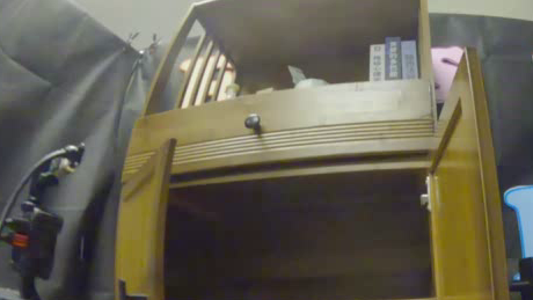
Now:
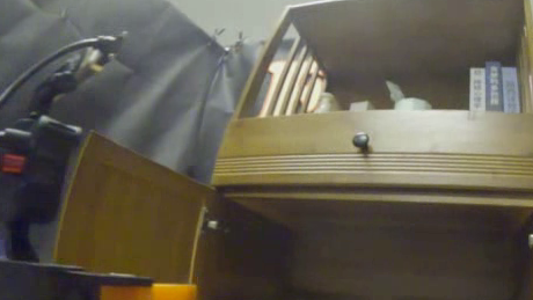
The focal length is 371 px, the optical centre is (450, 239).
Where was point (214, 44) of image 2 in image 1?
[129, 48]
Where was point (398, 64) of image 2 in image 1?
[302, 49]
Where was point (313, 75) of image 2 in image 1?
[221, 69]
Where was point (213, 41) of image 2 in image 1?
[128, 45]
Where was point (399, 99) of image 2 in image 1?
[299, 81]
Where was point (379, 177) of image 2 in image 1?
[273, 155]
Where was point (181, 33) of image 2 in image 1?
[96, 41]
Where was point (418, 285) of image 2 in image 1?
[334, 262]
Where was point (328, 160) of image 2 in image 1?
[225, 144]
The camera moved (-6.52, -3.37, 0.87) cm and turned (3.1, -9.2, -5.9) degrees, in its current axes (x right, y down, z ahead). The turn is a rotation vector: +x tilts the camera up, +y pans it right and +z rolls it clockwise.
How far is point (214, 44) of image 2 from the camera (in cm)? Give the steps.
Same point in image 1: (129, 48)
Lens distortion: too large to triangulate
Depth by eye ≈ 93.2 cm
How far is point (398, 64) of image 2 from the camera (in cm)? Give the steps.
Same point in image 1: (302, 49)
Lens distortion: too large to triangulate
Depth by eye ≈ 96.5 cm
